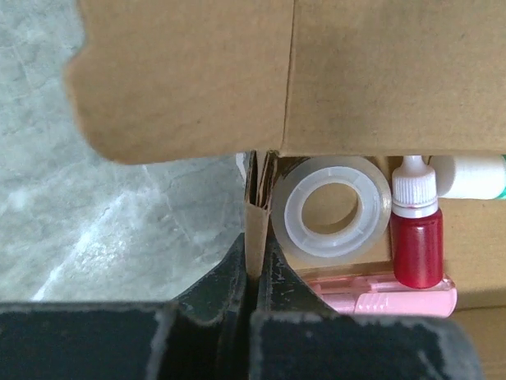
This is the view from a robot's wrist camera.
Does nudging the red bottle @ <417, 215> on its right side, as the camera sees it, move it closer or farther, relative to the tape roll?

Closer

Turn this photo upside down. Is the gripper then to the right or left of the red bottle @ <417, 215>?

Right

